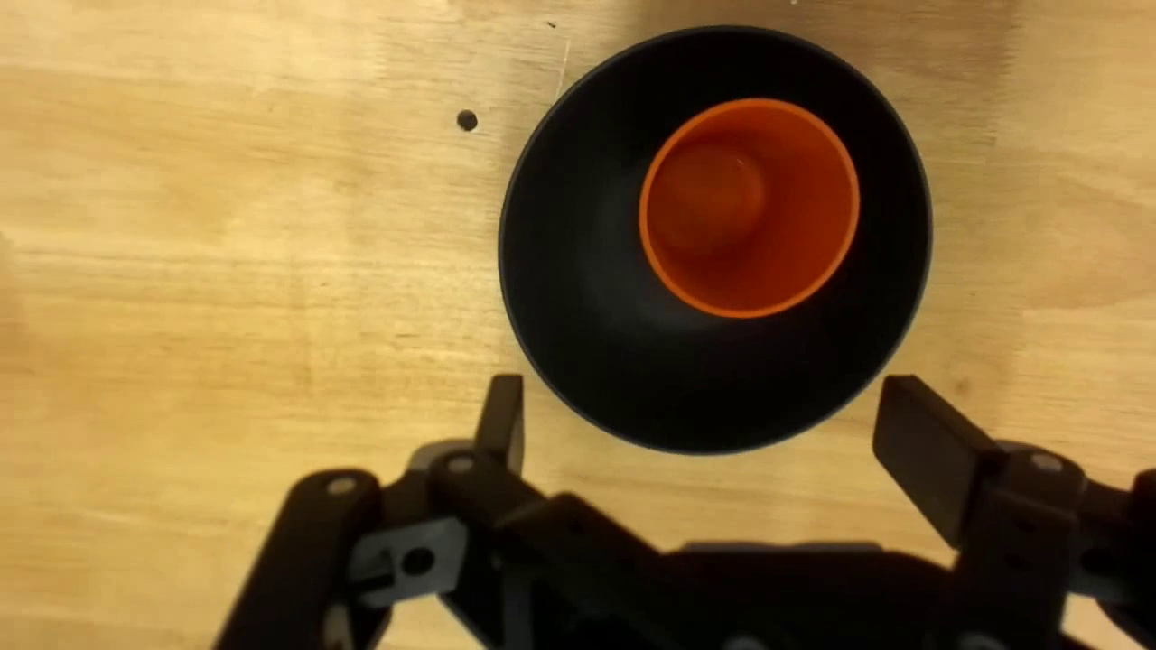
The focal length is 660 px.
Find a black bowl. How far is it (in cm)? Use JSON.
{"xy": [696, 382], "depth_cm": 32.0}
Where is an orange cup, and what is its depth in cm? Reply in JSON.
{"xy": [748, 206], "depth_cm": 32.1}
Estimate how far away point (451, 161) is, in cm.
31.9
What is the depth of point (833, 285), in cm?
31.1
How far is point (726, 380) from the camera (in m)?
0.32
